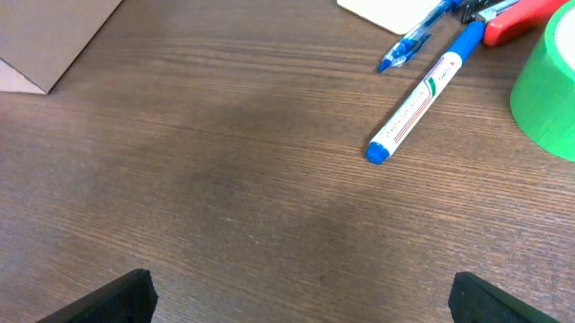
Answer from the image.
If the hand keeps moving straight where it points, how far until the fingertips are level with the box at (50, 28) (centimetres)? 26.2
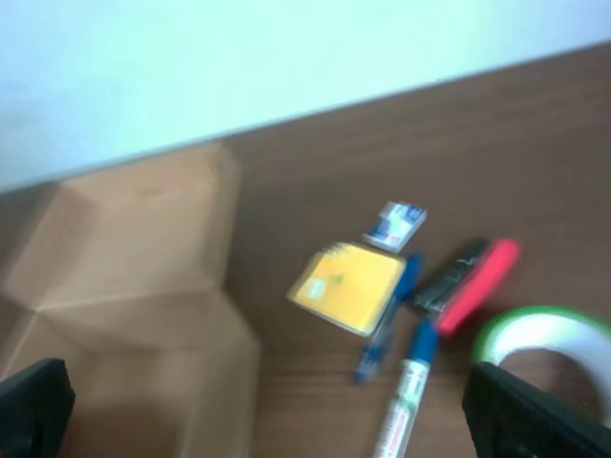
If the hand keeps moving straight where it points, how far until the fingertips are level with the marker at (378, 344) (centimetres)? 20.7
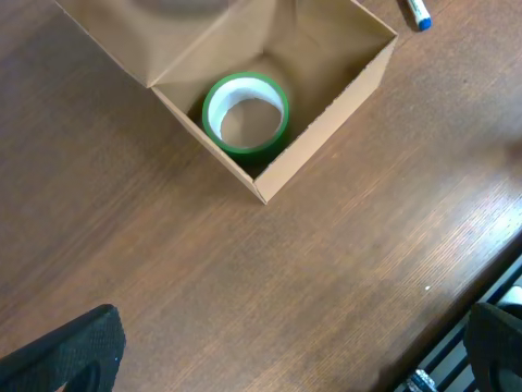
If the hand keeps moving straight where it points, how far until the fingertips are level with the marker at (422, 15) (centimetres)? 39.9
